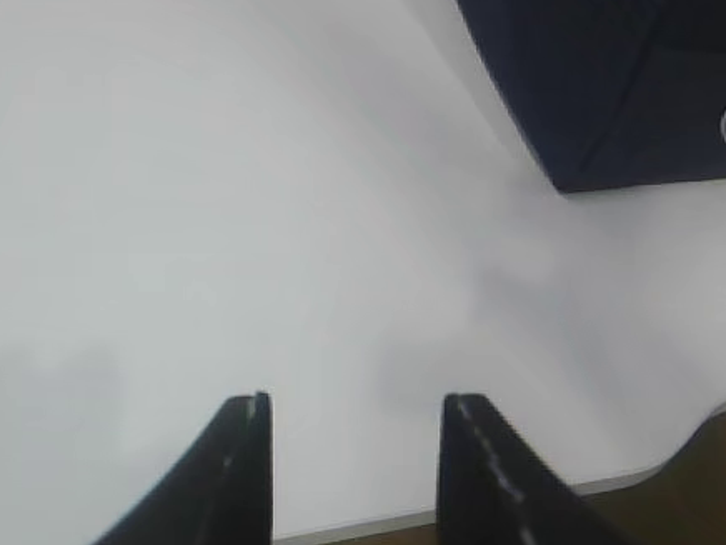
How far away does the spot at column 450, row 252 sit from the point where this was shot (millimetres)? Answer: 326 millimetres.
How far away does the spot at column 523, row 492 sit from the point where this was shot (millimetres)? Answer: 90 millimetres.
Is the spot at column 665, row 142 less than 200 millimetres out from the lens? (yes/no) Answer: No.
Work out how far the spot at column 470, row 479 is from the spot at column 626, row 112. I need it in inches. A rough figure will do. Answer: 9 inches.
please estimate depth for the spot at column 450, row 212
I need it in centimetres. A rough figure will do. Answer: 34 centimetres.
